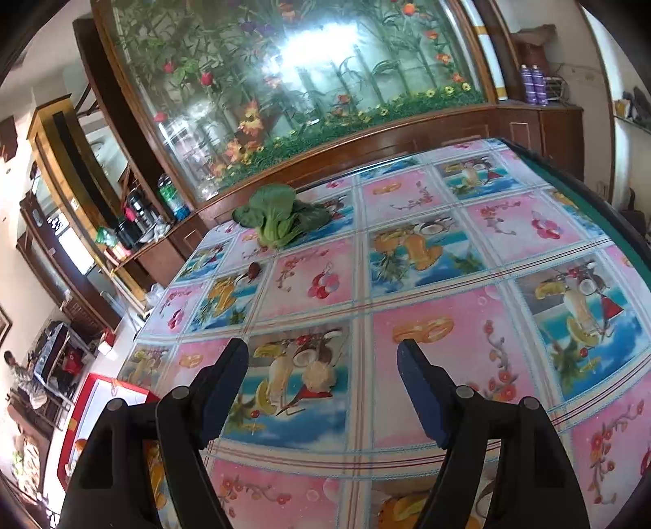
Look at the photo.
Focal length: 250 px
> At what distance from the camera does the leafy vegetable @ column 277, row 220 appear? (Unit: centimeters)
39.4 centimeters
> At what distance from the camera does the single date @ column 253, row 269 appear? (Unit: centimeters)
38.4 centimeters
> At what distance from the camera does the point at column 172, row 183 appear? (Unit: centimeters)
123.2 centimeters
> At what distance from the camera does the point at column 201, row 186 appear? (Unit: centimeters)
132.1 centimeters
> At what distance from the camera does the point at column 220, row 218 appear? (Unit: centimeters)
138.3 centimeters
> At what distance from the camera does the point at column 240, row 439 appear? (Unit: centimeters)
18.4 centimeters
